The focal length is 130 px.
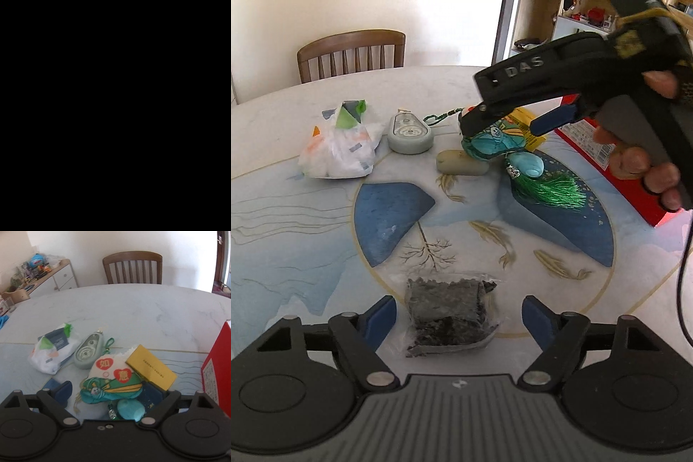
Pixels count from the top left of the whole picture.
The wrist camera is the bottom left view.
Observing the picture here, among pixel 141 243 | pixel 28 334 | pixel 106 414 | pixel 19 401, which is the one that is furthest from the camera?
pixel 141 243

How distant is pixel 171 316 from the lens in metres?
0.291

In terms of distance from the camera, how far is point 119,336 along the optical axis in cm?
27.4

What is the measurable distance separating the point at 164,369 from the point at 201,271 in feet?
3.641

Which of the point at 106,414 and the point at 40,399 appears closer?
the point at 40,399

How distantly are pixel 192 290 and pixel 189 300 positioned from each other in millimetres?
68

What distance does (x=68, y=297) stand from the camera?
1.429 ft

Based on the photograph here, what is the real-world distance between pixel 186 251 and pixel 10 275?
1.285 m

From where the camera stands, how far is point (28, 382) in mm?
228

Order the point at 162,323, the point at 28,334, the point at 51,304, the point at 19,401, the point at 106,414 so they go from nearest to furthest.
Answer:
the point at 19,401 < the point at 106,414 < the point at 162,323 < the point at 28,334 < the point at 51,304

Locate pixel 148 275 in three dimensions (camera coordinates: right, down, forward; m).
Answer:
(0.255, -0.550, 0.897)

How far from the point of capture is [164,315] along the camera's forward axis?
294 mm

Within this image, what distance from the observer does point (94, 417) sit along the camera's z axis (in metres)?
0.169

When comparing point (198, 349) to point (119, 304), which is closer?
point (198, 349)

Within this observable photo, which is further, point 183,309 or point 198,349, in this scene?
point 183,309

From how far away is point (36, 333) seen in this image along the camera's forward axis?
0.335 meters

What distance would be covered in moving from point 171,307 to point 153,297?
6.6cm

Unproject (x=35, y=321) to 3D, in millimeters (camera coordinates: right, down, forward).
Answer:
(-266, -86, 382)

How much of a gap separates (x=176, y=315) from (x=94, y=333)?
19.6 centimetres

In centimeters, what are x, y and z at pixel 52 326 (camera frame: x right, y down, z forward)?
(-17.5, -5.6, 33.9)

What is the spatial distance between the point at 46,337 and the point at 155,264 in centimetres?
92.8

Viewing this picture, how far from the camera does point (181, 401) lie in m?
0.077

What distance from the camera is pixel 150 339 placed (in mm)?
256
